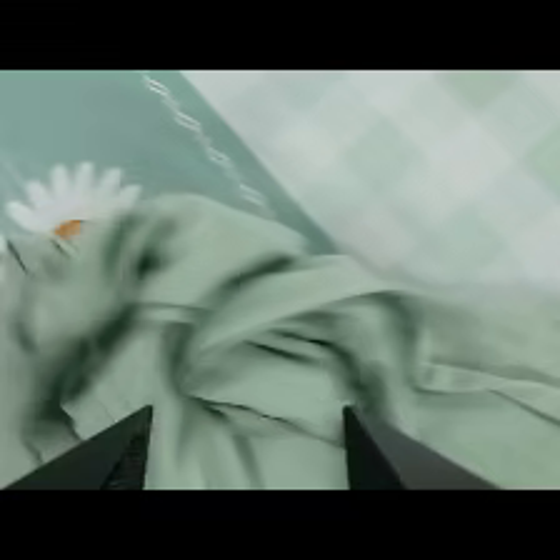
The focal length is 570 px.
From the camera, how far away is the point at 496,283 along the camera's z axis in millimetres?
355

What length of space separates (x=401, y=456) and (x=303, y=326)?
19.2 cm

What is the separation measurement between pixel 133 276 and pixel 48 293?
0.06 meters

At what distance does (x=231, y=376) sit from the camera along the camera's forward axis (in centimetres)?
34.3

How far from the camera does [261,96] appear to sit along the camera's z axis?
1.264ft

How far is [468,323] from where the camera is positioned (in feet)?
1.17

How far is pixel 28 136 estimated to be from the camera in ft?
1.33

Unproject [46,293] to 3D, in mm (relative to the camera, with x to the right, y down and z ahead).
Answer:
(-125, -11, 364)

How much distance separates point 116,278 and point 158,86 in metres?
0.14

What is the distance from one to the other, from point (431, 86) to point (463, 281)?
5.00 inches

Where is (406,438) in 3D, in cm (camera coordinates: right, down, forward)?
(4.7, 3.7, 16.4)

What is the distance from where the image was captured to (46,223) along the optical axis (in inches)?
15.80

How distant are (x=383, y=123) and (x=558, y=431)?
8.60 inches

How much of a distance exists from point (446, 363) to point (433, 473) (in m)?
0.23

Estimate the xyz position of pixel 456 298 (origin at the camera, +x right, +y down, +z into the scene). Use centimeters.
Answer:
(13.3, -0.8, 35.8)

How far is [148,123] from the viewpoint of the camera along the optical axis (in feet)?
1.30

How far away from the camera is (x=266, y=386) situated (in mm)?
341

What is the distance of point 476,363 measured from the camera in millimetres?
355
